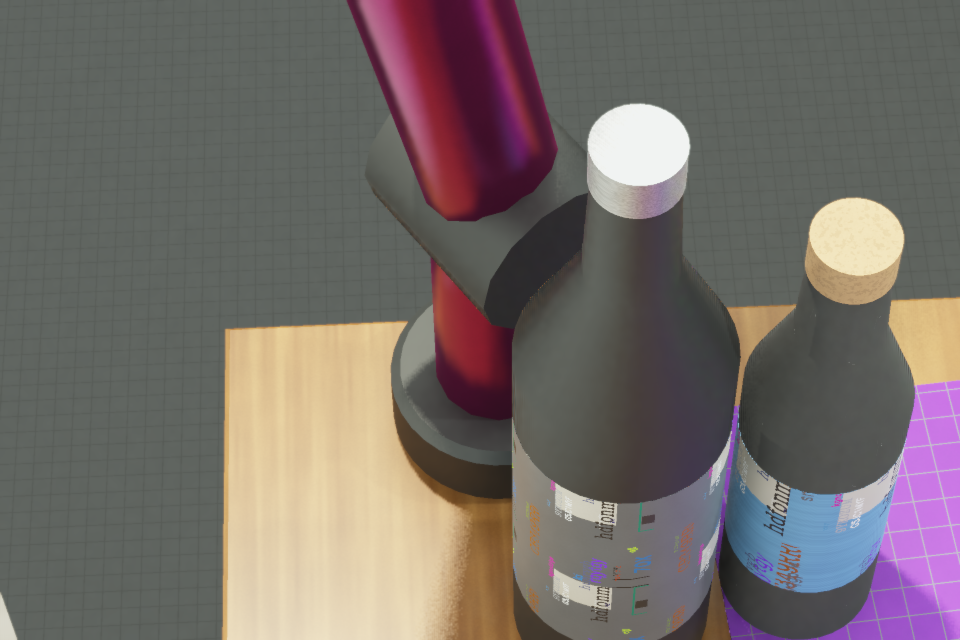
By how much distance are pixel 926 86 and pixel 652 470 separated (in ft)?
5.064

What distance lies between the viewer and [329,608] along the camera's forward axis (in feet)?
3.461

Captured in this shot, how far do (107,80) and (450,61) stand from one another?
5.194 feet

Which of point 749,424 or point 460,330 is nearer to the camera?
point 749,424

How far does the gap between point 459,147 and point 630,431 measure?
110mm

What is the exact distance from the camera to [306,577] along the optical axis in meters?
1.062

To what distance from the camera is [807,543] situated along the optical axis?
0.978 meters

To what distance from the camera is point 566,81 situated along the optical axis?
238.4cm

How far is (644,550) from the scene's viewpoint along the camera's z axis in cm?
93.7

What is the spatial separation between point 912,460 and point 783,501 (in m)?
0.144

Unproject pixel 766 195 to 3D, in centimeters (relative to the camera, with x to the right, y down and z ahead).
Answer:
(24.5, -10.7, 231.4)

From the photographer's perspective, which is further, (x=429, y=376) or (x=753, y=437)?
(x=429, y=376)

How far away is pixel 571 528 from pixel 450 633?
5.28 inches

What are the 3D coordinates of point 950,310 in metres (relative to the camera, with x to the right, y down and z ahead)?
(0.196, -0.004, 1.126)

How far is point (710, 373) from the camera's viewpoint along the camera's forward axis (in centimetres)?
87.6

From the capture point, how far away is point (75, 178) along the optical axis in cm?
233.4

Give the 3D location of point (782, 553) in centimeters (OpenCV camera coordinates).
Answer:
(11.1, 8.5, 98.9)

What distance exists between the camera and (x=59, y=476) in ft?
7.133

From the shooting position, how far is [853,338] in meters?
0.889

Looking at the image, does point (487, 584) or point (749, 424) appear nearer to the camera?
point (749, 424)

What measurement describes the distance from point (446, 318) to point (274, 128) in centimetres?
136.6
